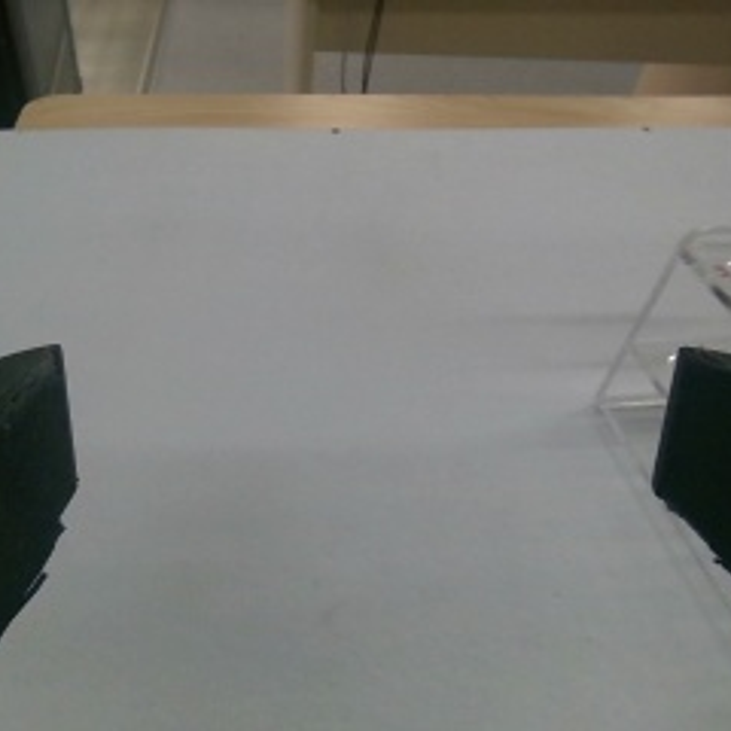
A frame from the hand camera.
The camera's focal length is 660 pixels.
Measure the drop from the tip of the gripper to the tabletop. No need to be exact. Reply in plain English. The drop is 9 cm.
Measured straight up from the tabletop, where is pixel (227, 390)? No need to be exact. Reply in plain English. Its height is 0 cm.
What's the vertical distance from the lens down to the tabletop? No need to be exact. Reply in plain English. The camera is at 17 cm.
